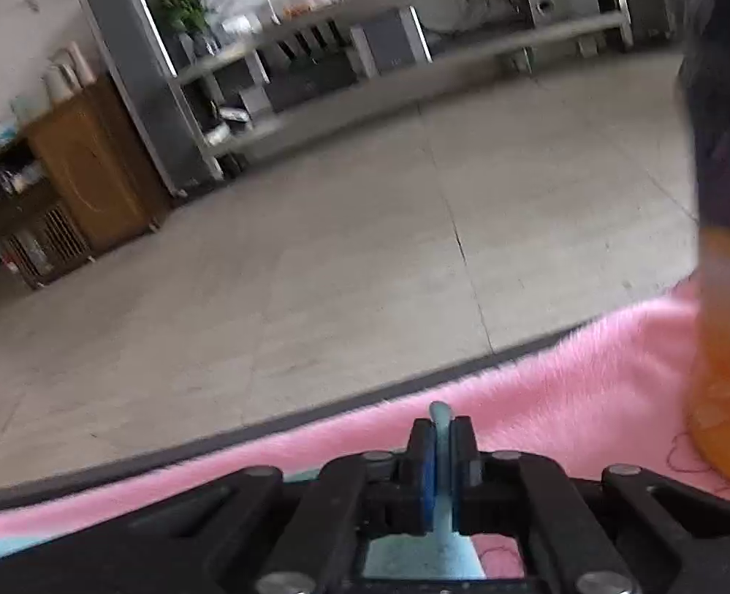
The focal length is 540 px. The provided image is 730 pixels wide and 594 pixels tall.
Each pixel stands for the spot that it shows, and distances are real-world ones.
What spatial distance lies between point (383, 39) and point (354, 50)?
137 millimetres

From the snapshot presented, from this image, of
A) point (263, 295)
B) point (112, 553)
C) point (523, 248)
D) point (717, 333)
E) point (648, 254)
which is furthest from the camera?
point (263, 295)

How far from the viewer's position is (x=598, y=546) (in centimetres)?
6.0

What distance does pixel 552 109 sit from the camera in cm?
156.8

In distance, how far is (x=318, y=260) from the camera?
1.31 meters

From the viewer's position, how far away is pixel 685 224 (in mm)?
902

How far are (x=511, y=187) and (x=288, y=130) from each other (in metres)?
1.15

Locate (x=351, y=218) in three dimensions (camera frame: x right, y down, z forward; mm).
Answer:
(-37, -208, 1438)

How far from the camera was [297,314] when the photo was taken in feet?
3.78

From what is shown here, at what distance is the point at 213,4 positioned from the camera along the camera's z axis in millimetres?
1850

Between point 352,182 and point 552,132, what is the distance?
0.61 metres

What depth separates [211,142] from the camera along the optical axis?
6.509 feet

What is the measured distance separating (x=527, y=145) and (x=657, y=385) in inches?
51.31

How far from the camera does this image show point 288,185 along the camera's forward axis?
5.988ft

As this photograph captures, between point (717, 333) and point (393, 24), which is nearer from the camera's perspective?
point (717, 333)

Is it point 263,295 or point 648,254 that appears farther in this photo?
point 263,295

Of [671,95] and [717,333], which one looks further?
[671,95]

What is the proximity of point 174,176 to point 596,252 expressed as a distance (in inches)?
67.44

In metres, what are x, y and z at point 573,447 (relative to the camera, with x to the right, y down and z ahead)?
(0.094, 0.069, 0.228)

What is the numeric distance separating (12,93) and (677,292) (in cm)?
265.2

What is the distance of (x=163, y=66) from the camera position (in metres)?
1.82

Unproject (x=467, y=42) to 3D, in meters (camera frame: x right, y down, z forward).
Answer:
(0.349, -0.932, 1.808)

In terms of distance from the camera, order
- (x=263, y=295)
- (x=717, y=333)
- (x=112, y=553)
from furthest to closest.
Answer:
(x=263, y=295)
(x=717, y=333)
(x=112, y=553)
